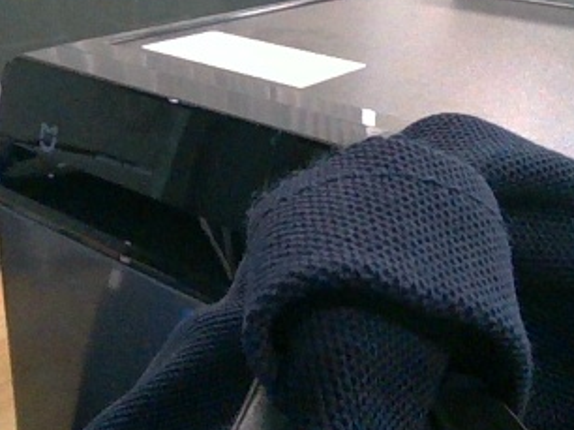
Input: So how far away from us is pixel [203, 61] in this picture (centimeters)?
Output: around 45.5 centimeters
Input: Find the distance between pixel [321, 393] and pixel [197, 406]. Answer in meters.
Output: around 0.047 meters
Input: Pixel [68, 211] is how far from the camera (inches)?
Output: around 16.5 inches
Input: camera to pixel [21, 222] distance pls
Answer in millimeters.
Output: around 448 millimeters
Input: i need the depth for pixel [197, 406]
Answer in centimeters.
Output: around 11.0 centimeters
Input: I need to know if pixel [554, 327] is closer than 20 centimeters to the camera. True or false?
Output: true
